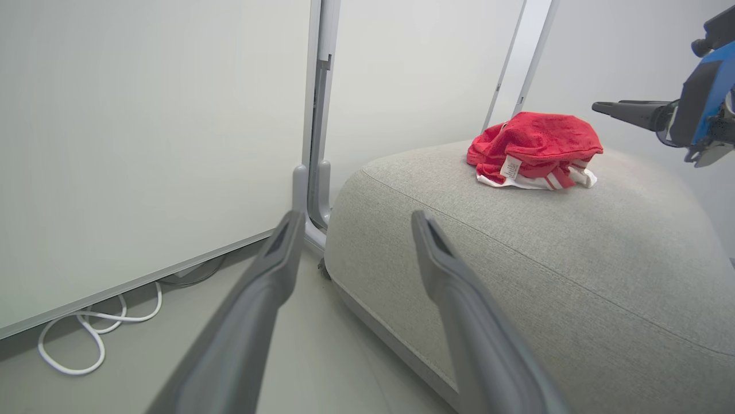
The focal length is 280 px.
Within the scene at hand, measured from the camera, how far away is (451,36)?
3.068ft

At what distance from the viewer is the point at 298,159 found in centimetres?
69.4

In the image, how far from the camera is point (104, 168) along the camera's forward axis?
414 millimetres

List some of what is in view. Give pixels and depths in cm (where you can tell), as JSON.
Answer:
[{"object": "grey post", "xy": [316, 115], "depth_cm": 68.3}, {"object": "grey seat", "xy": [517, 259], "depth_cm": 31.0}, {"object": "white cable", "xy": [98, 328]}]

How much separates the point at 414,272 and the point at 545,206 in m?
0.196

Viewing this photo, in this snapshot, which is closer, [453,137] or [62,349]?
[62,349]

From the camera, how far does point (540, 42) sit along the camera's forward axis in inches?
47.45

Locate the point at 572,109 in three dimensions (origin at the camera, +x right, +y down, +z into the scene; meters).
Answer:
(0.876, -0.381, 1.173)

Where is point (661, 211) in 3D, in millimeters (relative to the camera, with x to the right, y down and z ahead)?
(451, 19, 411)

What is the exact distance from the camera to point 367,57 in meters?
0.717

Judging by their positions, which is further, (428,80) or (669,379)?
(428,80)

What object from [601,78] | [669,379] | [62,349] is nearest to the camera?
[669,379]

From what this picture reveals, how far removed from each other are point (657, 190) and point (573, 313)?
451 millimetres

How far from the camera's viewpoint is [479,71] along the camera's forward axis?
1.180 m

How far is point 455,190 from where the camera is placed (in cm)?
40.2

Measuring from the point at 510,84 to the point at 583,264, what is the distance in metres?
1.304

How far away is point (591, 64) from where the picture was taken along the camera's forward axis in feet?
3.589

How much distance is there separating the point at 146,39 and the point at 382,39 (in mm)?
523
